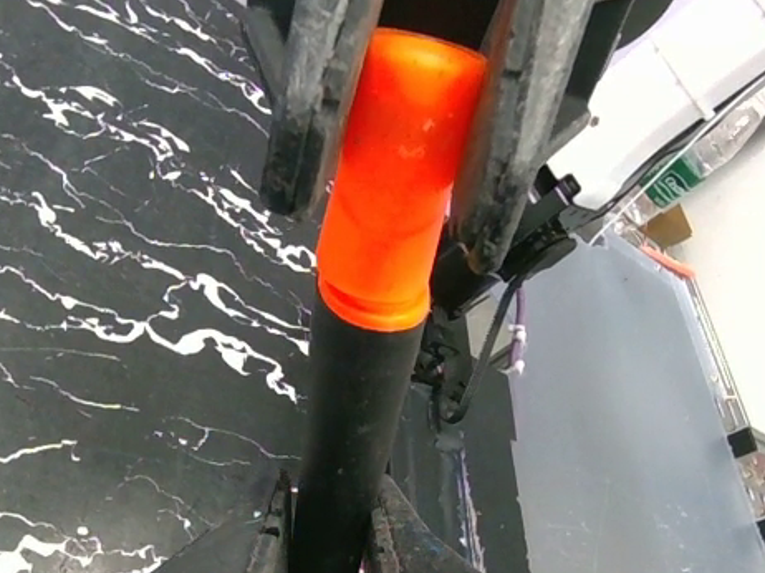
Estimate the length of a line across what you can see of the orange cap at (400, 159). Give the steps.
Actual size: about 3.5 cm
Opposite edges: (360, 327), (430, 39)
Size in pixels = sqrt((430 - 360)^2 + (327 - 39)^2) = 296 px
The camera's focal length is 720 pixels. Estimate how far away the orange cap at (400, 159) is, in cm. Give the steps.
Depth = focal length * actual size / size in pixels = 720 * 3.5 / 296 = 8.5 cm
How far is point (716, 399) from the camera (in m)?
0.853
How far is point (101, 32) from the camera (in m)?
0.490
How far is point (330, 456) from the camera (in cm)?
11.5
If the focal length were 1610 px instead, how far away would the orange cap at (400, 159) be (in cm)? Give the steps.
Depth = focal length * actual size / size in pixels = 1610 * 3.5 / 296 = 19.0 cm
